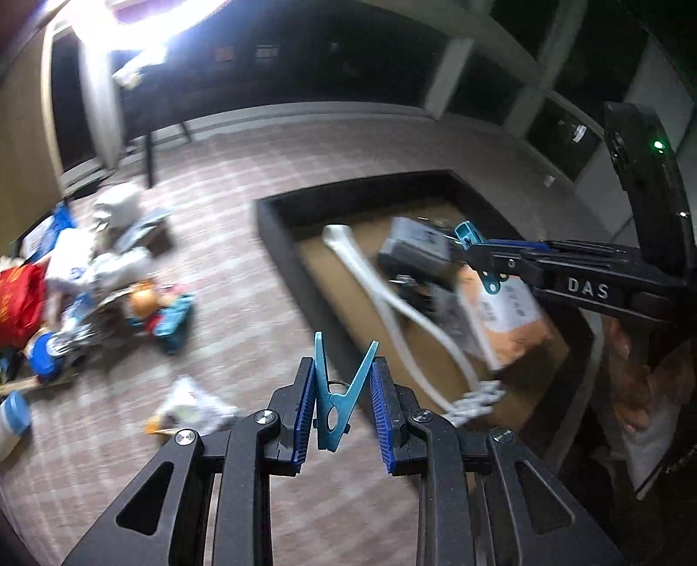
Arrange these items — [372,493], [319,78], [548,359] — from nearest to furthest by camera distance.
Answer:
[372,493] → [548,359] → [319,78]

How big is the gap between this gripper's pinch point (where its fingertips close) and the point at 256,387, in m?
0.10

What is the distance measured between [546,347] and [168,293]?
1.448 ft

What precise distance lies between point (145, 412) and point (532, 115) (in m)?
1.64

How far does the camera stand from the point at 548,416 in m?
0.22

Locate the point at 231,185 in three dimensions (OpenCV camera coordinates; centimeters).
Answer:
(-15.2, -14.8, 31.6)

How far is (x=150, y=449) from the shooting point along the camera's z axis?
142mm

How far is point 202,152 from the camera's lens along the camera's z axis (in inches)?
13.93

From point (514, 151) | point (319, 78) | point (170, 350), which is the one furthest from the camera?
point (514, 151)

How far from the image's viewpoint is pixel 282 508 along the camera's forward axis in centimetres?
14.6

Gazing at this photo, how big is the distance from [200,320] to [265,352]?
0.07 m

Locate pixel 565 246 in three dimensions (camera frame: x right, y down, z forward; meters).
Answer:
(0.155, -0.034, 0.138)

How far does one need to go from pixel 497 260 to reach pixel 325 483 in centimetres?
19.4

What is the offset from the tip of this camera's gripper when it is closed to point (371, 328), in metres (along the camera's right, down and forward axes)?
(0.025, -0.005, 0.111)

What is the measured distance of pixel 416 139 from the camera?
54.0 centimetres

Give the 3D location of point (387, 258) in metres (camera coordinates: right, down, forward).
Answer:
(0.044, -0.037, 0.267)

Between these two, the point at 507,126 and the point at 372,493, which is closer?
the point at 372,493

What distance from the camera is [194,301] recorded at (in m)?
0.22

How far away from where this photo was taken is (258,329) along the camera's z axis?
220 millimetres

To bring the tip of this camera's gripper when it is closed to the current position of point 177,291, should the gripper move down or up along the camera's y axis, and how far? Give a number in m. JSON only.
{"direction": "up", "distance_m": 0.039}

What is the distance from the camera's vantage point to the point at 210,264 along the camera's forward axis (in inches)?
9.62

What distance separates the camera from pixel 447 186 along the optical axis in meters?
0.39

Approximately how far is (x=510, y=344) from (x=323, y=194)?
244 millimetres

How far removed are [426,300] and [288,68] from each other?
1.780ft

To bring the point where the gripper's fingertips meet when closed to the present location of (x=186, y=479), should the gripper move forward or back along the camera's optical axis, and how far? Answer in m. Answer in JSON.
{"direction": "back", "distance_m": 0.085}

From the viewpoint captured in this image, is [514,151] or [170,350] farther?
[514,151]

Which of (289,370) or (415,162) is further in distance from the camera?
(415,162)
